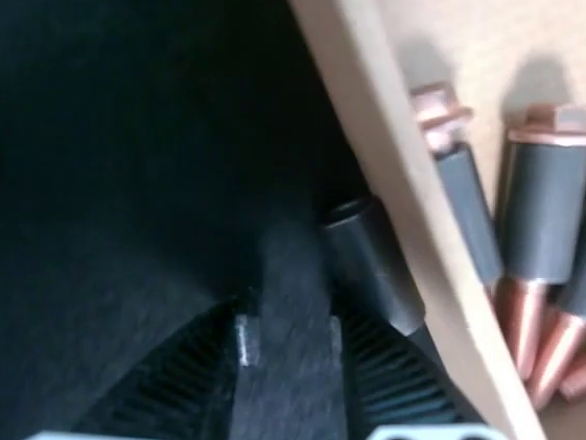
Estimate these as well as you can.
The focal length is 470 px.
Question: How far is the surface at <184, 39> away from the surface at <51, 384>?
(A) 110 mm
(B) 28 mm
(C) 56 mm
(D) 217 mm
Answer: (A)

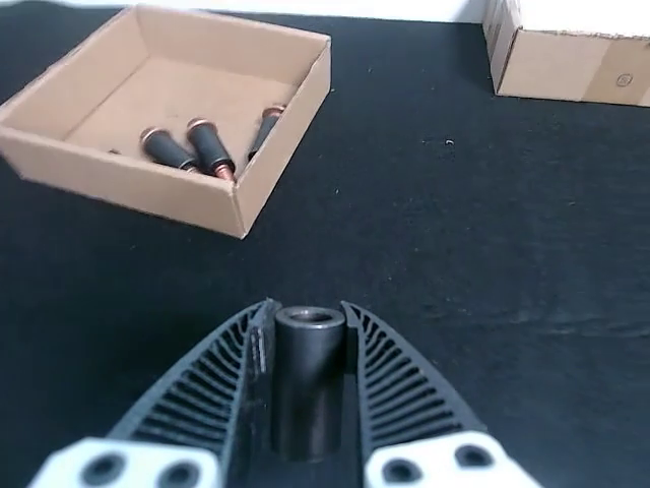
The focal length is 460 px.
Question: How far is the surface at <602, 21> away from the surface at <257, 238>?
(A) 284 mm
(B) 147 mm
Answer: (A)

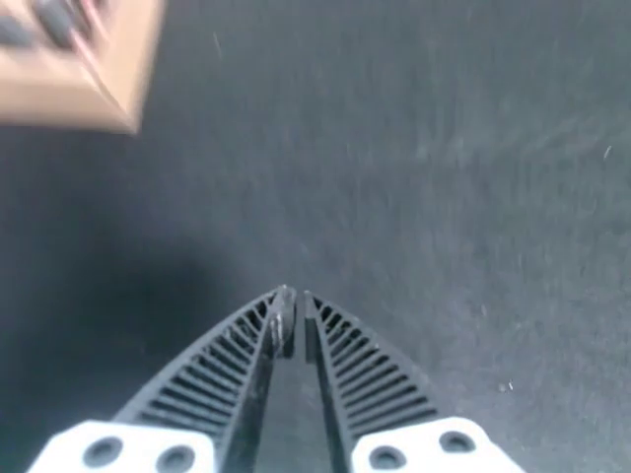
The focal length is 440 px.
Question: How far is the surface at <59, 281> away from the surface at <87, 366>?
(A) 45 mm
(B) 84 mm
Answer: (A)

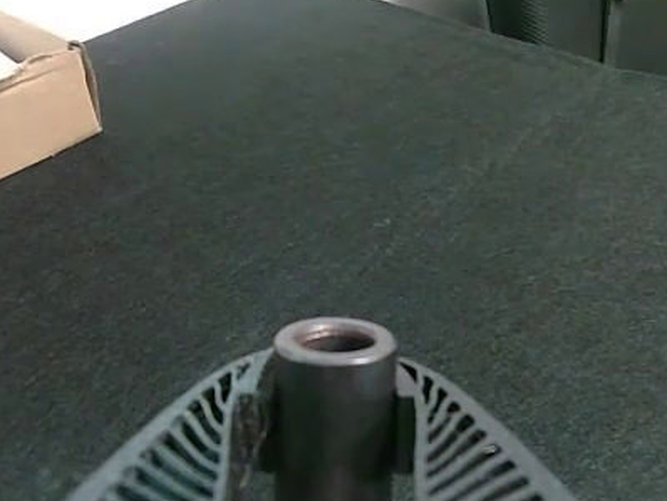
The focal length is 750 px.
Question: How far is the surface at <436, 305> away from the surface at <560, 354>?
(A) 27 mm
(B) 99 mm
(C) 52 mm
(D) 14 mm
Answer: (C)

